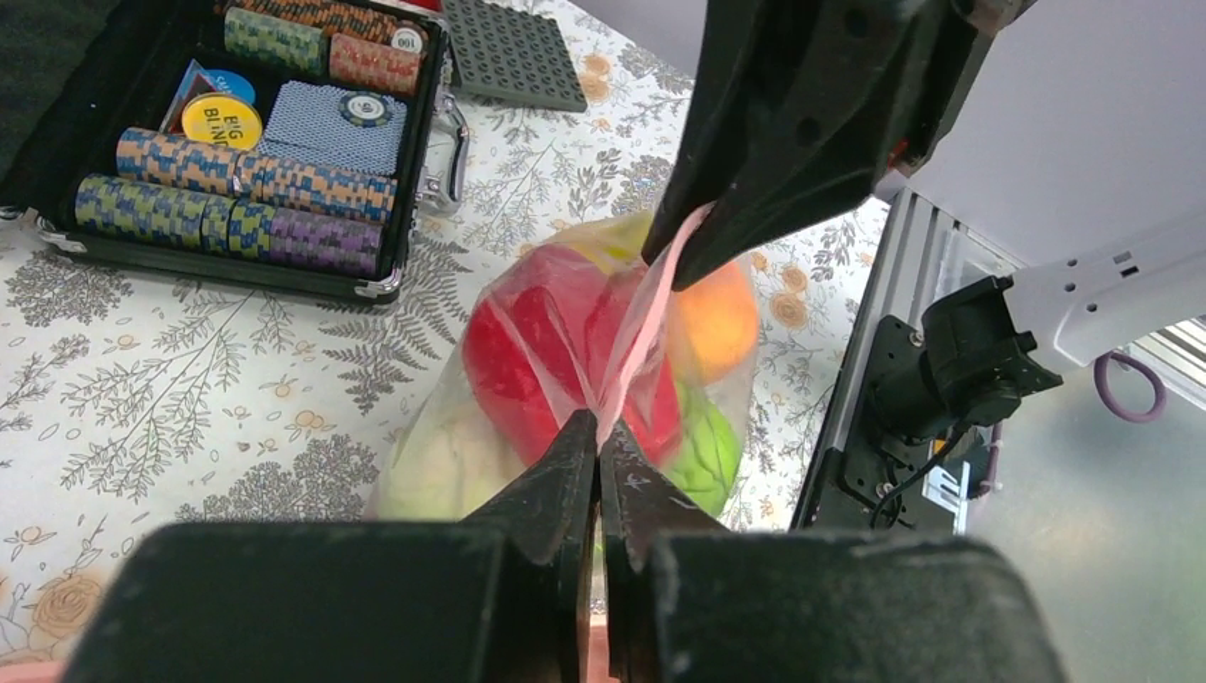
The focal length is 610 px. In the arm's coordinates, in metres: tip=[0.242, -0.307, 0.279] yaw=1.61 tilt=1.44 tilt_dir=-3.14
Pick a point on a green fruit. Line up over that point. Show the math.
Green fruit: at (701, 473)
Spot straight below the gripper: (470, 607)
Gap right in the picture ≈ 0.071 m
Gap up in the picture ≈ 0.028 m
Picture right, in the arm's axes = (cos(yaw), sin(yaw)) = (cos(1.61), sin(1.61)) = (-0.039, 0.999)
Picture up, in the arm's axes = (-sin(yaw), cos(yaw)) = (-0.999, -0.039)
Move = gap right × picture right + gap up × picture up = 0.071 × (-0.039, 0.999) + 0.028 × (-0.999, -0.039) = (-0.031, 0.070) m
New position = tip + move = (0.242, -0.307) + (-0.031, 0.070) = (0.211, -0.237) m
Distance to move = √((-0.031)² + 0.070²) = 0.077 m
Lined up before moving (within 0.02 m)? 0.077 ≥ 0.02, so no
